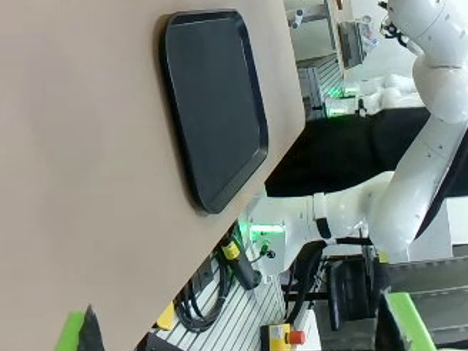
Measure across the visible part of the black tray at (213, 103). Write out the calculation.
Real size ≈ 26.6 cm
Opposite edges: (195, 12), (235, 196)
Size in pixels = √((235 − 195)² + (196 − 12)²) = 188 px
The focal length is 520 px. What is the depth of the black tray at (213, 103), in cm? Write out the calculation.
Distance from the camera = focal length × real size ÷ size in pixels = 520 × 26.6 ÷ 188 = 73.6 cm
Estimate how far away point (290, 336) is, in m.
1.207
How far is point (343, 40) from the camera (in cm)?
255.0
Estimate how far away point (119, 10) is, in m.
0.518
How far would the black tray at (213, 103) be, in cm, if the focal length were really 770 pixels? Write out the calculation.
Distance from the camera = focal length × real size ÷ size in pixels = 770 × 26.6 ÷ 188 = 108.9 cm
